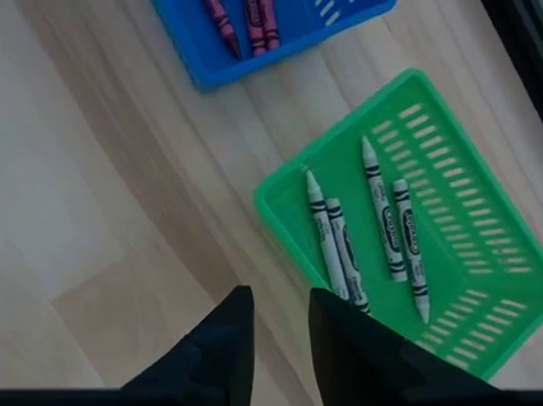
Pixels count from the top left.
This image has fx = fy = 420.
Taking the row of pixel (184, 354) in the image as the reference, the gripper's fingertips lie above it.
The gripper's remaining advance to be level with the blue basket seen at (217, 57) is 16.5 cm.
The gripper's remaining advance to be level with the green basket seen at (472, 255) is 14.2 cm.
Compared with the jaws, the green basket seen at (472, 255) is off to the right.
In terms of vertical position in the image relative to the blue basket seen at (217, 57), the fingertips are further down.
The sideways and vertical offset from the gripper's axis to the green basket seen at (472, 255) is 13.1 cm right and 4.9 cm down.
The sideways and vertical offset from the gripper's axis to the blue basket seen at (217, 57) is 2.7 cm left and 6.6 cm up.
